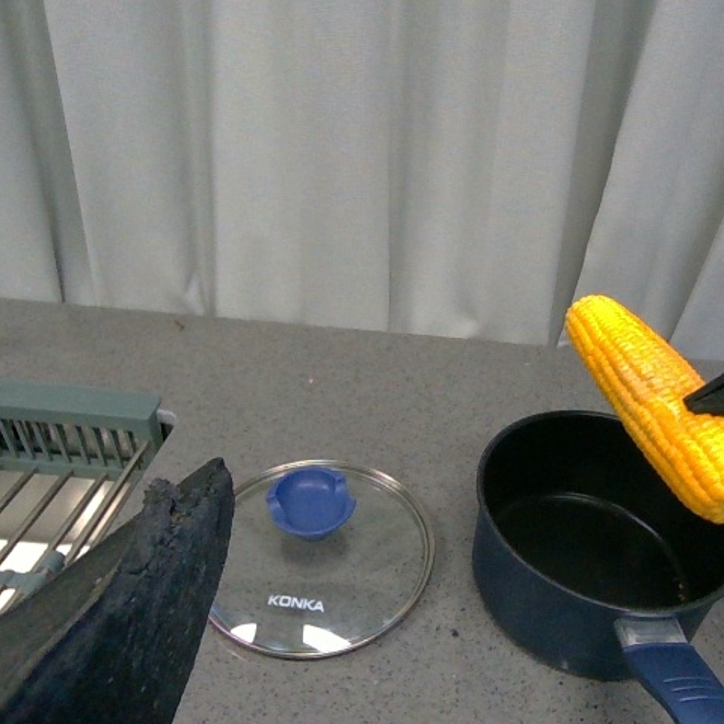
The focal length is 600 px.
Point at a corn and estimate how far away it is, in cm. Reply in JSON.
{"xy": [700, 453], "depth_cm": 27.6}
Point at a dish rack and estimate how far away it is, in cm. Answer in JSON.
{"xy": [42, 460], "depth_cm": 60.1}
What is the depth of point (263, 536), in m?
0.45
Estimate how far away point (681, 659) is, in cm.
29.6
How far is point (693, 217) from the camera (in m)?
0.62
